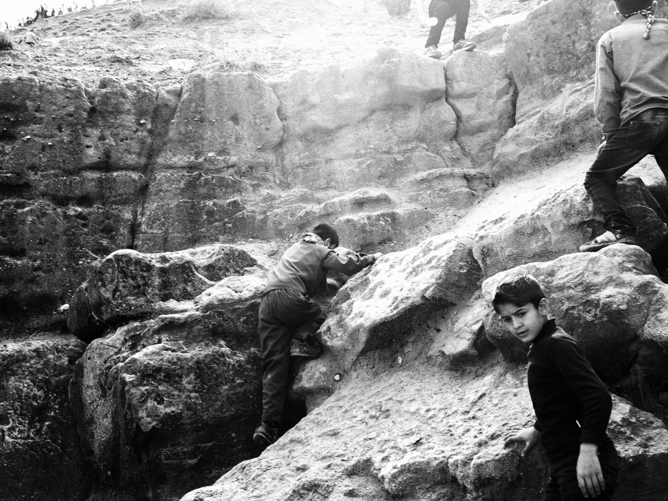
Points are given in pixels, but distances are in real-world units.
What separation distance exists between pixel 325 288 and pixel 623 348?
3124mm

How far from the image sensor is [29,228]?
7.56m

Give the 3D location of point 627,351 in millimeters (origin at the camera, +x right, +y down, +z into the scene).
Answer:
(1676, 574, 4059)

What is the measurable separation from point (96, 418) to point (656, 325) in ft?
15.2

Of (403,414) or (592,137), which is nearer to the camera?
(403,414)

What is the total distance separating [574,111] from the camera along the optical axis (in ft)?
24.2

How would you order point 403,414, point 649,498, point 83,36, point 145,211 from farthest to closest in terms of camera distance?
1. point 83,36
2. point 145,211
3. point 403,414
4. point 649,498

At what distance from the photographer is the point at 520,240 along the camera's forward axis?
548 cm

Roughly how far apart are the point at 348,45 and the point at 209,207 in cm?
477

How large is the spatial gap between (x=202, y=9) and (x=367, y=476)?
1088cm

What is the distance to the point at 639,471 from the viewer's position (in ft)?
11.5

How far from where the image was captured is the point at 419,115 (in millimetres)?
8659

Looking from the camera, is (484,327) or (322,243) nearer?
(484,327)

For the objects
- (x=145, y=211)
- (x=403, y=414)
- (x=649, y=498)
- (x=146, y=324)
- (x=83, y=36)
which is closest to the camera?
(x=649, y=498)

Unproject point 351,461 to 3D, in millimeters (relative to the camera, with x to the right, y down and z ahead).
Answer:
(115, 1365, 4605)

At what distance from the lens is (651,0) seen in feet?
17.3

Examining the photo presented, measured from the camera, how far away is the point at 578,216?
5.34 meters

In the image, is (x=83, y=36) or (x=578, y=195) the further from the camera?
(x=83, y=36)

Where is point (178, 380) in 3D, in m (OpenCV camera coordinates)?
(-1.28, 1.07, 5.88)

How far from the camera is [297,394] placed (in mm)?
5957

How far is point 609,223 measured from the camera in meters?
4.93

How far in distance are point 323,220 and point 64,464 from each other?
11.6ft

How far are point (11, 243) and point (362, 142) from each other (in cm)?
406
